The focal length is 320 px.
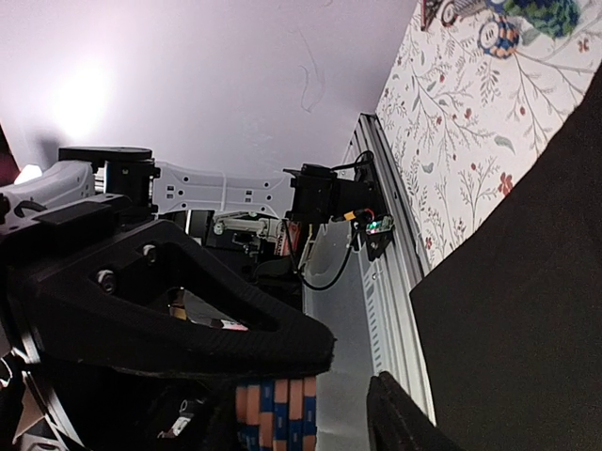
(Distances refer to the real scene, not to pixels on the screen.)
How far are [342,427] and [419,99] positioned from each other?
1.789ft

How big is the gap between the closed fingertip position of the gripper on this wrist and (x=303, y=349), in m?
0.03

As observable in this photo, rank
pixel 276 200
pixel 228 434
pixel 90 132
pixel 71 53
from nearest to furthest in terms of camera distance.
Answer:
pixel 228 434 → pixel 276 200 → pixel 71 53 → pixel 90 132

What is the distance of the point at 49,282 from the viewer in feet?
0.20

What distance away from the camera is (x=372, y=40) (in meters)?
0.51

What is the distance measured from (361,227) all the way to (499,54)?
1.111 ft

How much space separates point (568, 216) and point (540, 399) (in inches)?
4.95

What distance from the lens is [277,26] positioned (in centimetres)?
49.7

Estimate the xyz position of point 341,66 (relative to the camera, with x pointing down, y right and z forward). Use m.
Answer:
(-0.299, 0.074, 0.557)

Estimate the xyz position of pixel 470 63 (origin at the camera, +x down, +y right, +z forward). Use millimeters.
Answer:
(-171, 179, 281)

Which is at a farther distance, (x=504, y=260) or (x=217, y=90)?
(x=217, y=90)

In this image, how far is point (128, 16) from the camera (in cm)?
45.0

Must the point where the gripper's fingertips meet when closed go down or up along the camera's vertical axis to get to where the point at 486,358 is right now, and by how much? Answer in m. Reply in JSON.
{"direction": "down", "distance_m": 0.058}

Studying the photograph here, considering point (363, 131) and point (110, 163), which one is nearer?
point (110, 163)

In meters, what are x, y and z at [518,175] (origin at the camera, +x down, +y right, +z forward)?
(-0.039, 0.173, 0.216)

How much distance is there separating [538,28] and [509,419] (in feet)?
0.97

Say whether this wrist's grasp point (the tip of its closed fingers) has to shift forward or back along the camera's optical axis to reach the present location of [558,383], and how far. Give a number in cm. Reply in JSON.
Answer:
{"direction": "forward", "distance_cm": 5.1}

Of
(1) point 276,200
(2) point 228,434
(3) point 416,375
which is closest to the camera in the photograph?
(2) point 228,434

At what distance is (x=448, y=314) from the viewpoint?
27.5 cm

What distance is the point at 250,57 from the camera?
54.2 centimetres

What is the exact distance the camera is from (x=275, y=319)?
85 millimetres

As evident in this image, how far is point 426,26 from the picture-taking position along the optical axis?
370mm

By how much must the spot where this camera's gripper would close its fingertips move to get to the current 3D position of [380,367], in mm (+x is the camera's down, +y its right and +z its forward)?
(145, 104, 307)

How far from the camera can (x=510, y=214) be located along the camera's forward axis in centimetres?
21.9

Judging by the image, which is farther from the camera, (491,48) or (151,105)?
(151,105)

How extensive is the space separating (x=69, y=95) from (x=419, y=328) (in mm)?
807

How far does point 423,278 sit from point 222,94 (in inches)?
20.19
